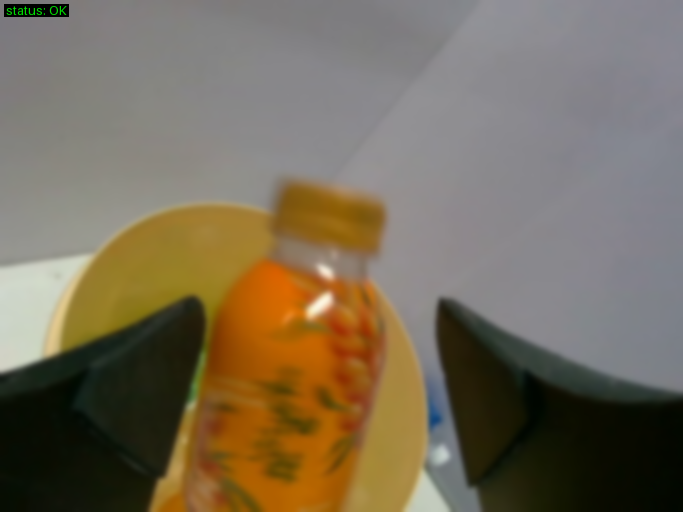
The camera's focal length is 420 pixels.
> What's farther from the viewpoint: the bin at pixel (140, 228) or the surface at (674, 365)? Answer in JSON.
{"result": "surface at (674, 365)"}
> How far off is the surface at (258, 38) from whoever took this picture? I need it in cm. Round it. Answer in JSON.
{"result_cm": 37}
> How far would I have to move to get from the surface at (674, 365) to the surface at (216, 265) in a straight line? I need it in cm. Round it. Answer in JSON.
{"result_cm": 47}
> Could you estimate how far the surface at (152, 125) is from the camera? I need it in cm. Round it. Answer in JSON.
{"result_cm": 38}
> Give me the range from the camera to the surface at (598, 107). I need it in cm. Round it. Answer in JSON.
{"result_cm": 44}
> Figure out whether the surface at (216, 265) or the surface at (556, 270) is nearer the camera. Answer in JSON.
{"result": "surface at (216, 265)"}
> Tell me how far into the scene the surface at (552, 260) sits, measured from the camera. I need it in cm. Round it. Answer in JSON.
{"result_cm": 49}
